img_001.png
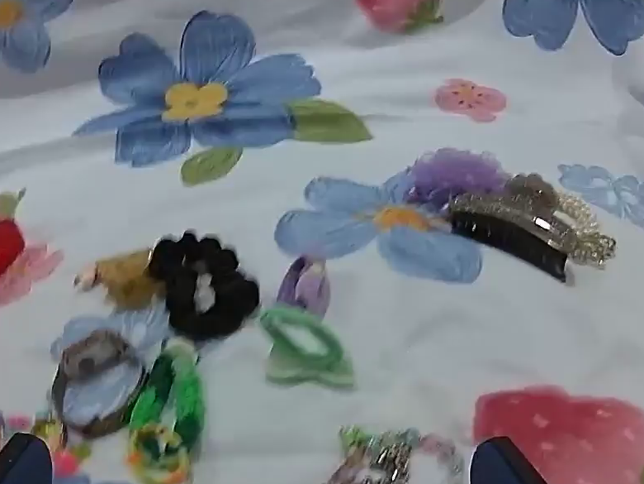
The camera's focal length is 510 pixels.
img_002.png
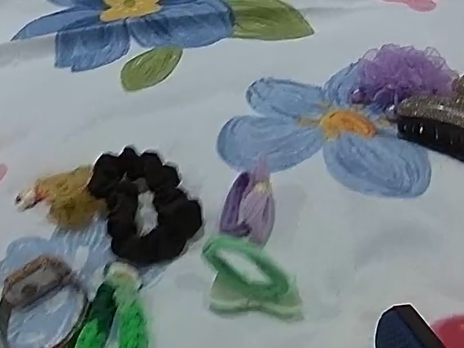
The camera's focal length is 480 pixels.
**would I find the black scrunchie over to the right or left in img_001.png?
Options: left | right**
left

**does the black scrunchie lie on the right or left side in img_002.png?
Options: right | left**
left

